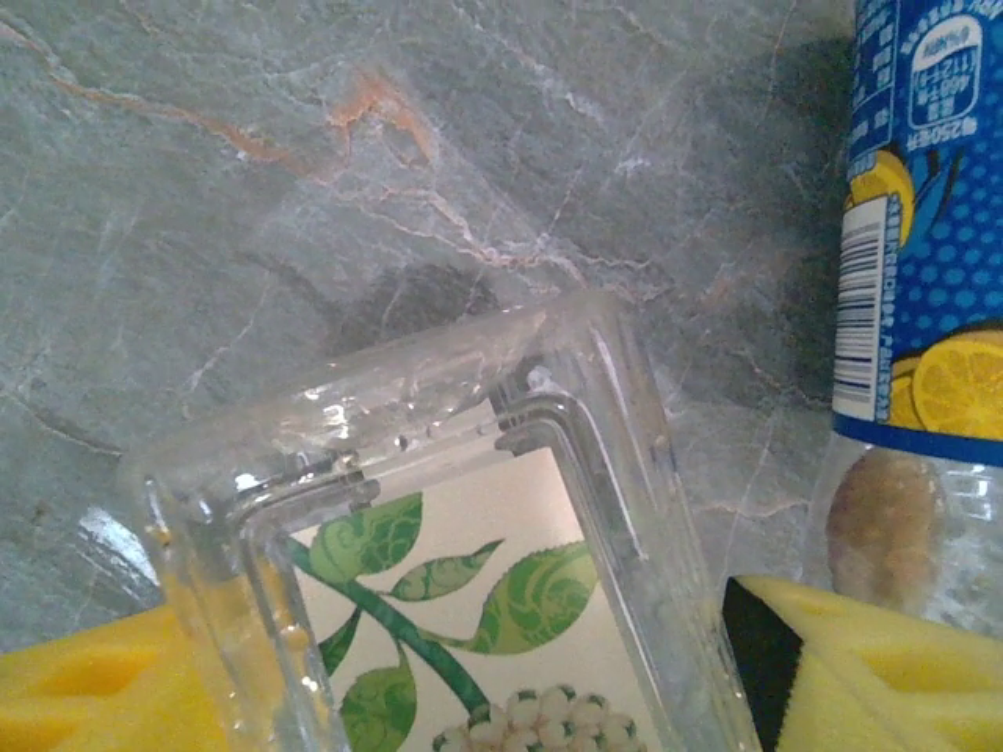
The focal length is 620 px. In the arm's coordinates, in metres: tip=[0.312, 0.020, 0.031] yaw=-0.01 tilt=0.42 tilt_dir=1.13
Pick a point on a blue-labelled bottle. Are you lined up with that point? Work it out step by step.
Blue-labelled bottle: at (906, 505)
Spot straight below the gripper: (501, 605)
Gap right in the picture ≈ 0.088 m
Gap up in the picture ≈ 0.005 m
Picture right, in the arm's axes = (cos(yaw), sin(yaw)) = (cos(-0.01), sin(-0.01)) = (1.000, -0.010)
Picture up, in the arm's axes = (-sin(yaw), cos(yaw)) = (0.010, 1.000)
Move = gap right × picture right + gap up × picture up = 0.088 × (1.000, -0.010) + 0.005 × (0.010, 1.000) = (0.088, 0.004) m
Goal = tip + move = (0.312, 0.020) + (0.088, 0.004) = (0.400, 0.024) m
Length of the move = √(0.088² + 0.004²) = 0.088 m
Lined up (within 0.02 m)? 0.088 ≥ 0.02, so no
